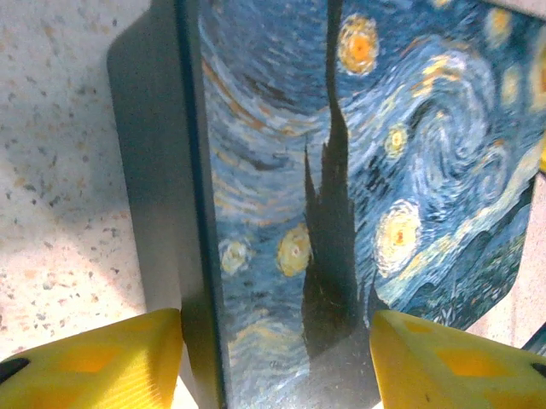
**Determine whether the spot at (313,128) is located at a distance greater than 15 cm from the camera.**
No

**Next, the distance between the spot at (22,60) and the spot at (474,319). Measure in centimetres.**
20.1 cm

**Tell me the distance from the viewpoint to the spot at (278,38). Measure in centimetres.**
6.6 cm

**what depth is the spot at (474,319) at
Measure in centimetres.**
15.0 cm

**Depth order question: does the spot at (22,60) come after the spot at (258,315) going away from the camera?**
Yes

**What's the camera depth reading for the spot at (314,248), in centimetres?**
8.3 cm

